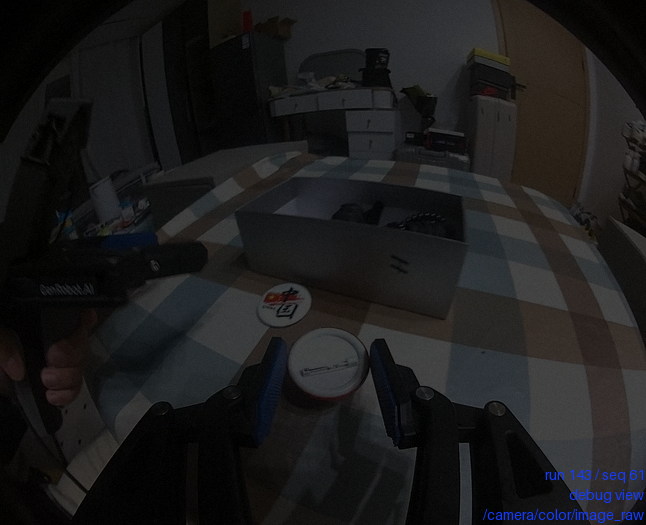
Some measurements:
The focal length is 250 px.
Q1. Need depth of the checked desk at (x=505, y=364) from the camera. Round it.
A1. 0.13 metres

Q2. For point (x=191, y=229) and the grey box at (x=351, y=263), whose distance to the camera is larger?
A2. point (x=191, y=229)

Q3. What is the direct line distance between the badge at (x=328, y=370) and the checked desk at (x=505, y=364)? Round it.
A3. 0.12 metres

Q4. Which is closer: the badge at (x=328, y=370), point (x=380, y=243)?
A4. the badge at (x=328, y=370)

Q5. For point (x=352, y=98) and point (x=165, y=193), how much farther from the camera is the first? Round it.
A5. 0.81 metres

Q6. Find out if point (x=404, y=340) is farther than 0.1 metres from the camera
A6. yes

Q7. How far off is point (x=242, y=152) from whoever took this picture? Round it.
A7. 0.64 metres

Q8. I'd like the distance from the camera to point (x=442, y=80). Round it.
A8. 1.33 metres

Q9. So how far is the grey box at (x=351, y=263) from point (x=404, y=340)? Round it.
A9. 0.06 metres

